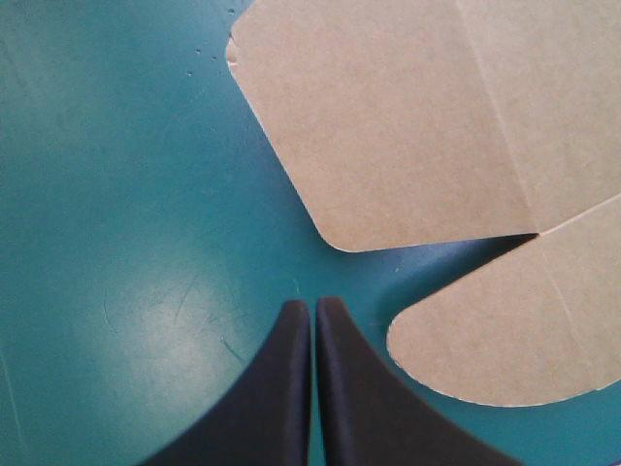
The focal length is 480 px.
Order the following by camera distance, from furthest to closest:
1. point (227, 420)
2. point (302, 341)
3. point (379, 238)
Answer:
point (379, 238) > point (302, 341) > point (227, 420)

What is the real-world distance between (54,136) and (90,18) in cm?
7.3

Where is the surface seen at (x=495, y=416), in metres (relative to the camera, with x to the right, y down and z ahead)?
(0.106, 0.117, 0.273)

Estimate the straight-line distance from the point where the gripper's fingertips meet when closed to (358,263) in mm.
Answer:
161

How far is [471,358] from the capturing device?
248 mm

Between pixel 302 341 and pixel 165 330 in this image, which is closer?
pixel 302 341

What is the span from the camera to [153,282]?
0.288m

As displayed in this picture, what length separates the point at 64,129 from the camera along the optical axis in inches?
11.46

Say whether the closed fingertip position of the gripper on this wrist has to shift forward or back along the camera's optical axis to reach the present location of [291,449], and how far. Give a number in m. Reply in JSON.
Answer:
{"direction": "back", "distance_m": 0.059}

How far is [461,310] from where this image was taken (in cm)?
24.5

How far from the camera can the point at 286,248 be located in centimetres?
28.1

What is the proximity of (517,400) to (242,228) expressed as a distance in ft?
0.567

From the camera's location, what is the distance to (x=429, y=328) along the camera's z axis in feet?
0.828

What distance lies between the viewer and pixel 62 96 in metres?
0.291

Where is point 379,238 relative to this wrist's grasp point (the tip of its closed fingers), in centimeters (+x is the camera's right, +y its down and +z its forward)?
(3.5, -1.7, 11.7)

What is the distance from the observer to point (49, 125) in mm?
292

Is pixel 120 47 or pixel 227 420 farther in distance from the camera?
pixel 120 47

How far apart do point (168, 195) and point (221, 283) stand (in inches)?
2.43

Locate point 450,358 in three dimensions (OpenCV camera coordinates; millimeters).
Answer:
(75, 78, 252)

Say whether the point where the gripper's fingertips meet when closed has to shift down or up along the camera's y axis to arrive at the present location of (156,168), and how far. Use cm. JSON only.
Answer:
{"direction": "up", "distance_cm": 5.6}

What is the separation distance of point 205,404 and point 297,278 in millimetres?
93

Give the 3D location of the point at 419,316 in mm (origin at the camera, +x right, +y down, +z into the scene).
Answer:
(60, 56, 253)

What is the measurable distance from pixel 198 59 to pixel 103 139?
7.4cm

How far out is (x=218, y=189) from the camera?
0.932 feet

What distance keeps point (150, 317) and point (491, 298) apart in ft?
0.631

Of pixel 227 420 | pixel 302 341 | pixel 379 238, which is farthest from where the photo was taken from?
pixel 379 238
